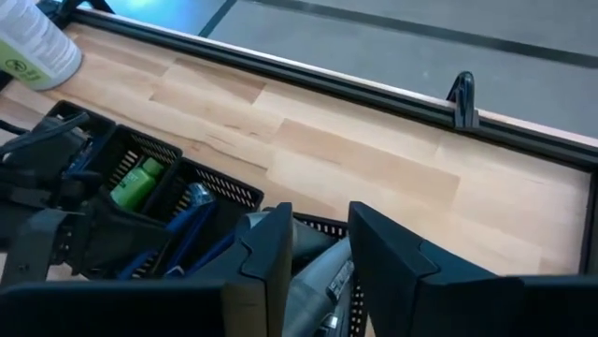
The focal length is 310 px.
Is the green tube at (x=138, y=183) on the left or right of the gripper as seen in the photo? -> Compared with the jaws, the green tube at (x=138, y=183) is off to the left.
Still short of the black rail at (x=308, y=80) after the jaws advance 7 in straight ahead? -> yep
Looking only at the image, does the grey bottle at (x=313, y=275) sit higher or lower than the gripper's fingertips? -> The grey bottle at (x=313, y=275) is lower in the image.
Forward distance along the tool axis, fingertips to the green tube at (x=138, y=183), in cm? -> Ignoring sideways offset, the green tube at (x=138, y=183) is ahead of the fingertips along the gripper's axis by 24.0 cm.
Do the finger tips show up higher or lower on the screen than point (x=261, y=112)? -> The finger tips are lower in the picture.
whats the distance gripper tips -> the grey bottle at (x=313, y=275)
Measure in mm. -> From the end effector fingertips to the grey bottle at (x=313, y=275) it is 150 mm.
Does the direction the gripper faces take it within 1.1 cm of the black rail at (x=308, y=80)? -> nope
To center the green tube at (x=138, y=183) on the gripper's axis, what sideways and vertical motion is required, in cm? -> In the gripper frame, pointing the fingers straight at the green tube at (x=138, y=183) calls for a shift of 20.2 cm left and 9.0 cm down.
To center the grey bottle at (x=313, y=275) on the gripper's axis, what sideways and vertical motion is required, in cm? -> The sideways and vertical offset from the gripper's axis to the grey bottle at (x=313, y=275) is 0.2 cm right and 11.0 cm down.
